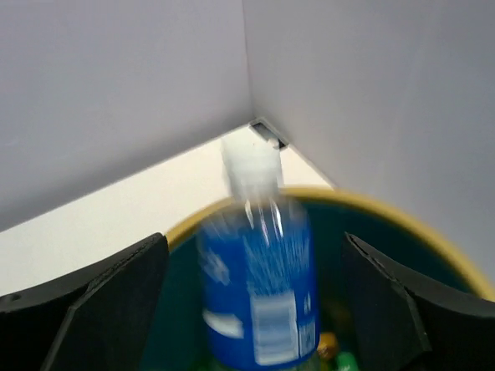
How far apart are the fingertips and the blue-labelled bottle seen at column 266, row 363?
A: 14.4 cm
B: 28.1 cm
C: 54.5 cm
D: 7.4 cm
Answer: D
distance camera the blue label seen at column 259, row 271
A: 1.8 cm
B: 8.0 cm
C: 3.8 cm
D: 16.8 cm
Answer: D
Give me the side offset to the blue label seen at column 259, row 271, measured from the fingertips.
Answer: 0.2 cm right
